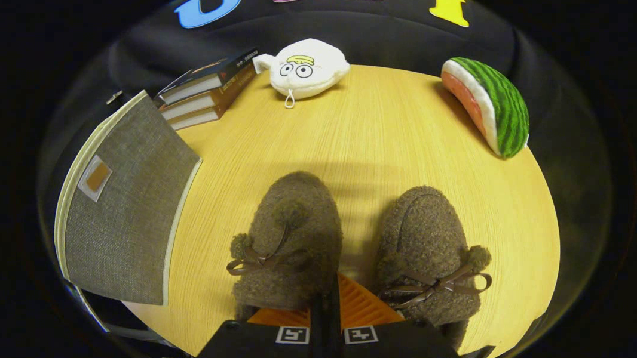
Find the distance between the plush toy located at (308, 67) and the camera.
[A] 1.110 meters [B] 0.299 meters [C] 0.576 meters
[B] 0.299 meters
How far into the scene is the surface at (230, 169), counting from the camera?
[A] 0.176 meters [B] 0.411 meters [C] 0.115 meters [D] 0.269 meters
[D] 0.269 meters
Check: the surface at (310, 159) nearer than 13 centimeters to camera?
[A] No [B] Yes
[A] No
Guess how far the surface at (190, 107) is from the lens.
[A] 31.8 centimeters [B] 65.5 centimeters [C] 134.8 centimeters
[A] 31.8 centimeters
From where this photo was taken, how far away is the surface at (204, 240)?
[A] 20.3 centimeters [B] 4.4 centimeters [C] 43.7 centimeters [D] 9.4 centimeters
[A] 20.3 centimeters
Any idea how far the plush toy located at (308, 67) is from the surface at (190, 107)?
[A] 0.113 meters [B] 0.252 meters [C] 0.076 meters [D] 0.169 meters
[B] 0.252 meters
